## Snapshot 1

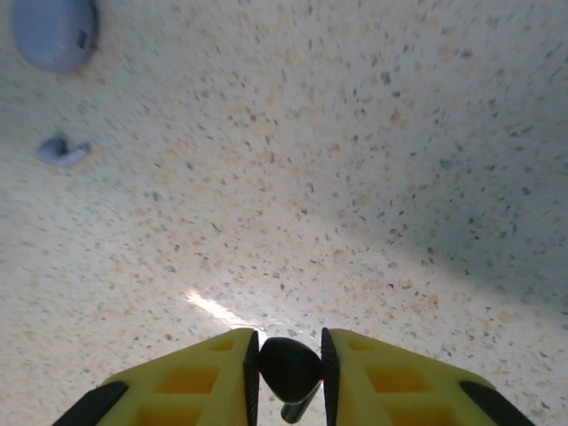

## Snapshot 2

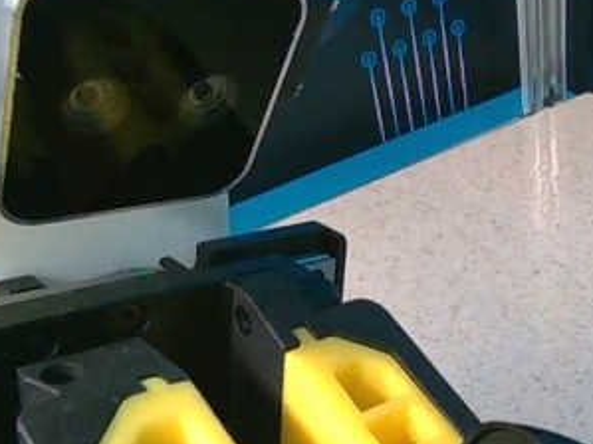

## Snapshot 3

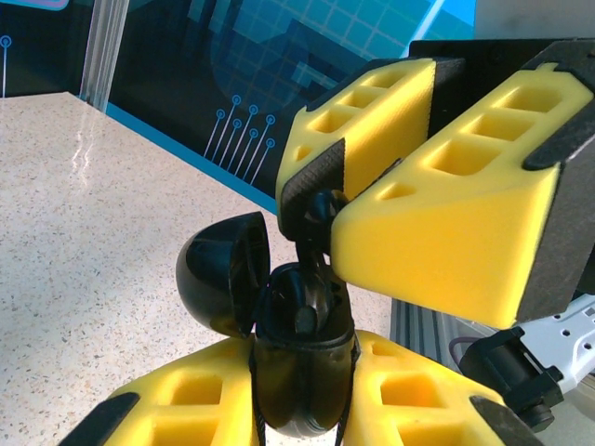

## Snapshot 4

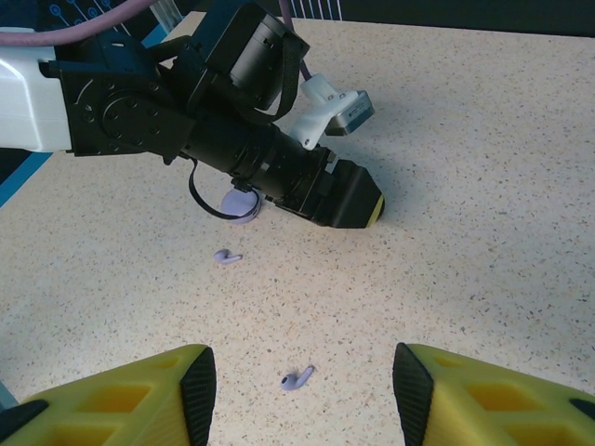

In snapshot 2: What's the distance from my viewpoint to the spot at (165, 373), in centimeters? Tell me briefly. The spot at (165, 373) sits about 12.5 centimetres away.
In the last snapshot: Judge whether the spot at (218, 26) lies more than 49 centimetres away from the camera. no
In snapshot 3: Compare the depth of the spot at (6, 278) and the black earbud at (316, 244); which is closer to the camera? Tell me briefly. It's the black earbud at (316, 244).
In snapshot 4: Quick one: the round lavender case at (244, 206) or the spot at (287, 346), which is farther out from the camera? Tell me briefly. It's the round lavender case at (244, 206).
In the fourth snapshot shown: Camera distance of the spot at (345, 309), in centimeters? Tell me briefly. That's 35.9 centimetres.
